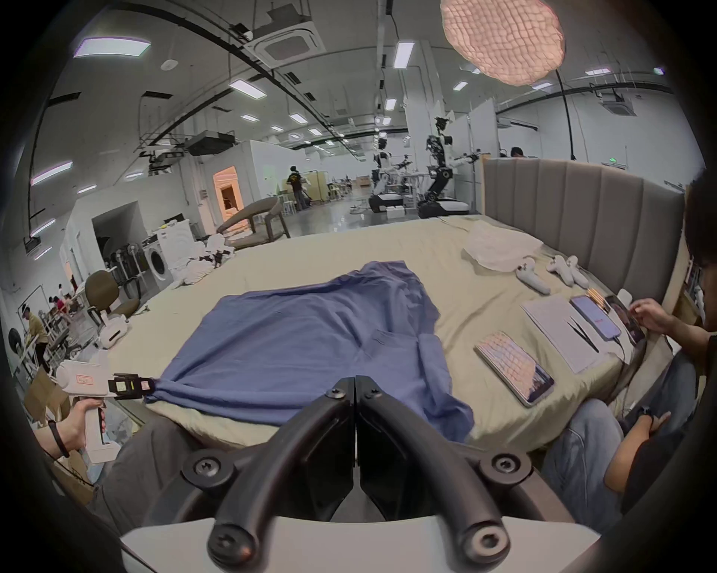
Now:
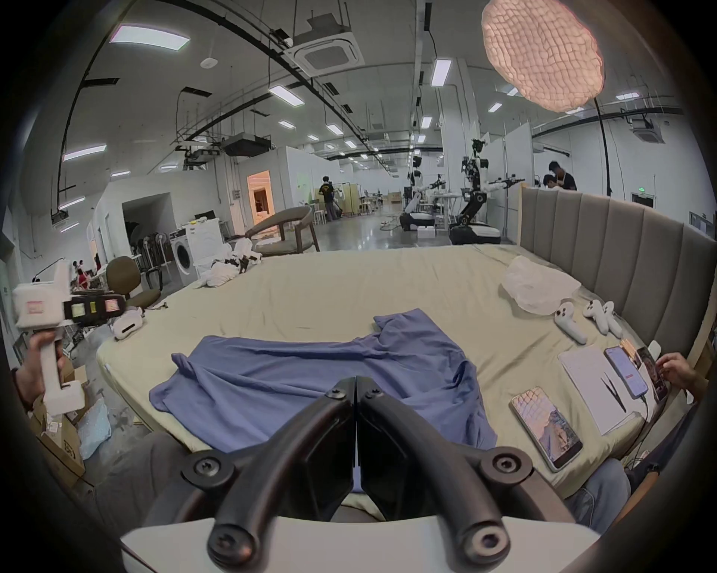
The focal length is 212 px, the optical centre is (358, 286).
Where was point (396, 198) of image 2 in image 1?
[365, 182]
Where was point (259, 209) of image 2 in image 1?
[228, 207]
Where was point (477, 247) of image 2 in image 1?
[441, 219]
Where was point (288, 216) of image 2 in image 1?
[257, 208]
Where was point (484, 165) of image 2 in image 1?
[448, 141]
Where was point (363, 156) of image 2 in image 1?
[329, 142]
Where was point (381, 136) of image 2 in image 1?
[346, 121]
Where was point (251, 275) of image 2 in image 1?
[226, 267]
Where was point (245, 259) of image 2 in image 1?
[219, 253]
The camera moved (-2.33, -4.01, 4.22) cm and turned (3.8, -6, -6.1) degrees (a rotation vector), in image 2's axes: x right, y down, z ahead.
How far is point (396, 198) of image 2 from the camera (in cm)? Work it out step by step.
Match in image 1: (365, 182)
Lens distortion: too large to triangulate
Estimated depth ≈ 688.5 cm
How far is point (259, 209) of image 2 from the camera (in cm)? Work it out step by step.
Match in image 1: (228, 207)
Lens distortion: too large to triangulate
Estimated depth ≈ 708.5 cm
